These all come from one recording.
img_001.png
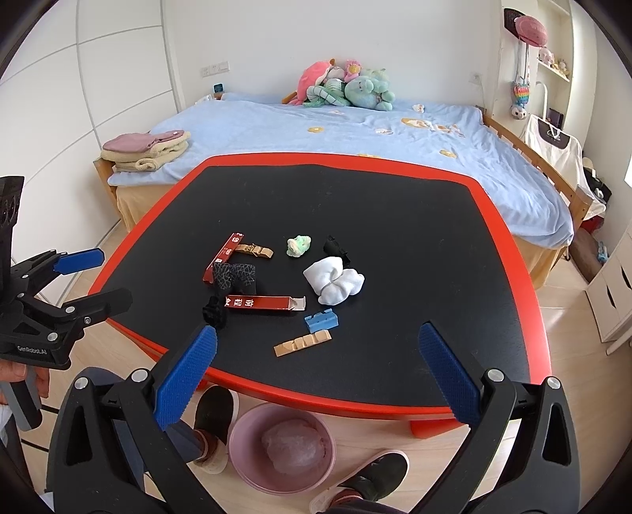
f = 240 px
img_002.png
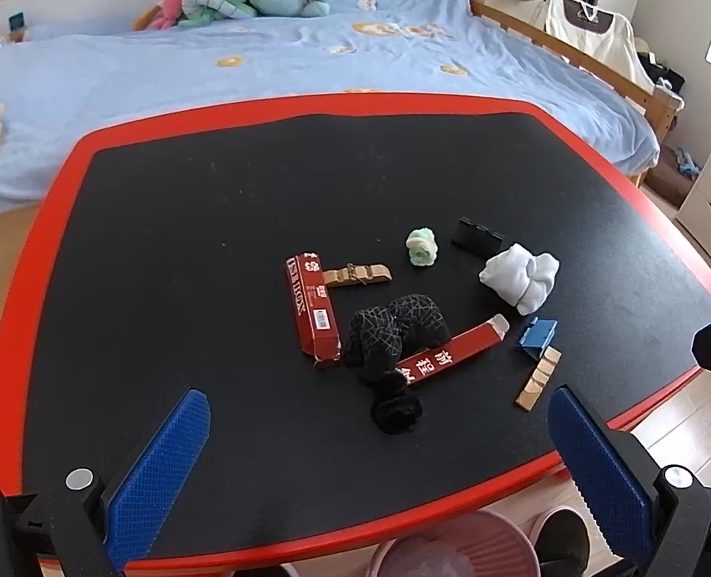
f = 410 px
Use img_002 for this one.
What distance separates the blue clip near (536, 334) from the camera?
27.5 cm
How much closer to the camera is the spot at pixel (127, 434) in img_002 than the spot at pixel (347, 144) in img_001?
55.6 cm
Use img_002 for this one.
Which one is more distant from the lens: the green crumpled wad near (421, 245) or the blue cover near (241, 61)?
The blue cover
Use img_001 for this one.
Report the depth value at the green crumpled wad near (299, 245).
32.2 cm
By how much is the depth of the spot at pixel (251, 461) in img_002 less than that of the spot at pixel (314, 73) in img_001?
93.3 cm
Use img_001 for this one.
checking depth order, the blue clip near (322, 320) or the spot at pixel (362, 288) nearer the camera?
The blue clip near (322, 320)
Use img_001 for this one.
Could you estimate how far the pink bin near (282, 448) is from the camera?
47.8 cm
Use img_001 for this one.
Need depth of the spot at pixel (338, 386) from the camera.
20.9 cm
